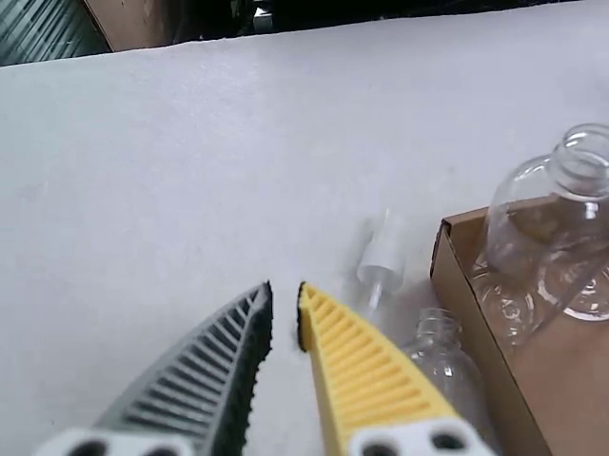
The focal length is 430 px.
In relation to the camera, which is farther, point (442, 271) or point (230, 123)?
point (230, 123)

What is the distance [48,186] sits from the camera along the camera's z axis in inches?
12.51

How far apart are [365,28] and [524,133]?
178 millimetres

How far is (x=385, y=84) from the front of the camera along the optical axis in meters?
0.328

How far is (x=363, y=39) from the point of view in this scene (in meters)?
0.371

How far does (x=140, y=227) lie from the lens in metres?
0.279

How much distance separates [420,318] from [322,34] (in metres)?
0.280

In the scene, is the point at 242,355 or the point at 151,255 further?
the point at 151,255

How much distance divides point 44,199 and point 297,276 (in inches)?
8.00

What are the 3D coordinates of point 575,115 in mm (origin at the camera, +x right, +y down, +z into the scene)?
(173, -74, 277)

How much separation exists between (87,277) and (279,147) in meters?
0.150

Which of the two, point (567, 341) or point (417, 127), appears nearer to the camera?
point (567, 341)

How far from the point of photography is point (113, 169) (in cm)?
31.7

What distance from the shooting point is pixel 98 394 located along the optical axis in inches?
8.54

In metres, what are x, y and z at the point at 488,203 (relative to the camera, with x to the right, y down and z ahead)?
(0.105, -0.015, 0.247)

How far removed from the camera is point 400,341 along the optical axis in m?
0.208

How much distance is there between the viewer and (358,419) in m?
0.088
